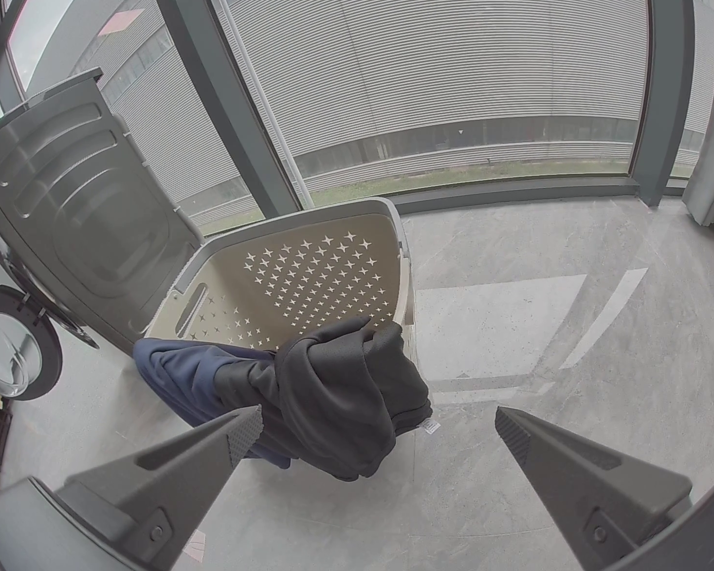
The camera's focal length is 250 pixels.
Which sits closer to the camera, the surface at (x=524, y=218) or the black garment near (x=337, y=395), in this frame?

the black garment near (x=337, y=395)

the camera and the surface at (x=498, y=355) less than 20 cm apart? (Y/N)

N

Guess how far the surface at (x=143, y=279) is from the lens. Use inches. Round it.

21 in

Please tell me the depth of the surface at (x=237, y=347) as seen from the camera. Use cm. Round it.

41 cm

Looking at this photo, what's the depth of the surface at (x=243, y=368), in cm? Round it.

26 cm

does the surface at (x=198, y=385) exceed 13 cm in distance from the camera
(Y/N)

Y

